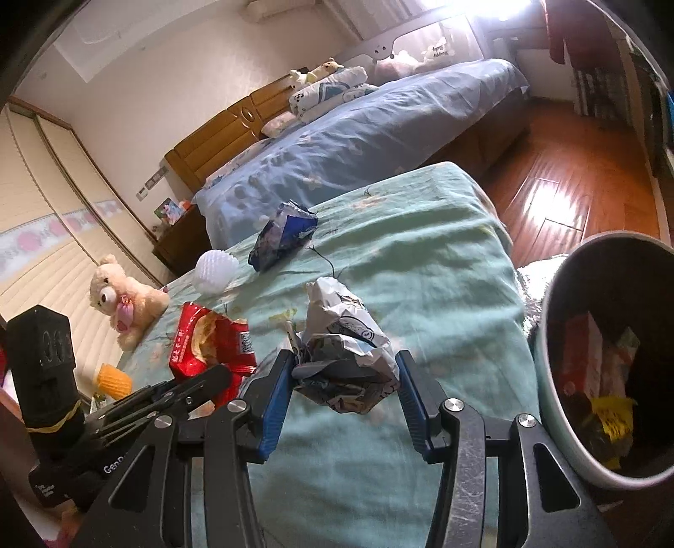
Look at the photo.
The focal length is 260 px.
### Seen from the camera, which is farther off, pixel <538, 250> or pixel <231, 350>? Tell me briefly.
As for pixel <538, 250> and pixel <231, 350>, the farther away is pixel <538, 250>.

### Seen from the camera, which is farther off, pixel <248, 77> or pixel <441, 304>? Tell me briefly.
As for pixel <248, 77> and pixel <441, 304>, the farther away is pixel <248, 77>.

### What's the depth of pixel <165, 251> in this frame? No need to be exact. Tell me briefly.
From where the picture was taken, pixel <165, 251> is about 1.8 m away.

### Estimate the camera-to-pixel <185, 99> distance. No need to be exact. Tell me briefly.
The range from the camera to pixel <185, 99> is 1.6 m.

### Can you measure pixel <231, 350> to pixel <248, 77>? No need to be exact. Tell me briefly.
The segment joining pixel <231, 350> and pixel <248, 77> has a length of 2.9 m.

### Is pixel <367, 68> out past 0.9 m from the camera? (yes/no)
Yes.

